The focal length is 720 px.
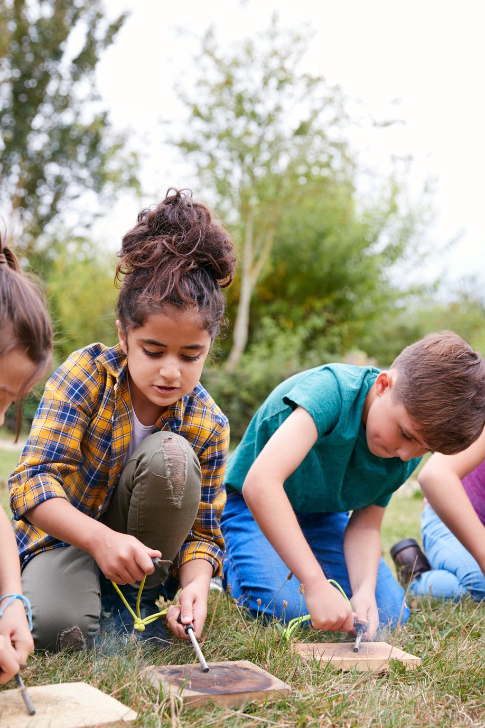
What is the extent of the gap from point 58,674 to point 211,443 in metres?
0.94

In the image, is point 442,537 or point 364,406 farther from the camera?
point 442,537

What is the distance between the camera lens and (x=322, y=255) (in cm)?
1510

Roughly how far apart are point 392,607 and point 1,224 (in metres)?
2.07

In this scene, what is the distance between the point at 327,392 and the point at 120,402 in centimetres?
76

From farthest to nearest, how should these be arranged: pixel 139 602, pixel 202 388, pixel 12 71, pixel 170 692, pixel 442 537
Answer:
pixel 12 71, pixel 442 537, pixel 202 388, pixel 139 602, pixel 170 692

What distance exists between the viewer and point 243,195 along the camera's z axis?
14.0 meters

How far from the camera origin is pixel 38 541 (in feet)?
7.85

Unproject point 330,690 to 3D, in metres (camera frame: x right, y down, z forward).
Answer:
(0.24, 0.88, 1.96)

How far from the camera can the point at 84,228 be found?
63.6 feet

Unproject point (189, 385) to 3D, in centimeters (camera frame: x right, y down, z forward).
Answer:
(-17, 7, 231)

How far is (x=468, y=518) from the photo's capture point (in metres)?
2.95

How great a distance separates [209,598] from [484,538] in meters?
1.14

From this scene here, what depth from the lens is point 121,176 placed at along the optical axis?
14.8 m

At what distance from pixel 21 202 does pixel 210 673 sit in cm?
1809

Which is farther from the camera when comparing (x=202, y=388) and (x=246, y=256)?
(x=246, y=256)

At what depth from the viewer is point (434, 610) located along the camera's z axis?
9.59 feet

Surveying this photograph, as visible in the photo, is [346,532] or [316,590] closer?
[316,590]

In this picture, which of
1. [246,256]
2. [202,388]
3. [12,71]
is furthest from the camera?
[12,71]

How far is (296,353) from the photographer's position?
13.5m

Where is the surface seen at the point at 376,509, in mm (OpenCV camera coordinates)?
(567, 614, 3032)

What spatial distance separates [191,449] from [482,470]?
5.71 ft

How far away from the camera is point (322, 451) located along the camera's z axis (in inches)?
111
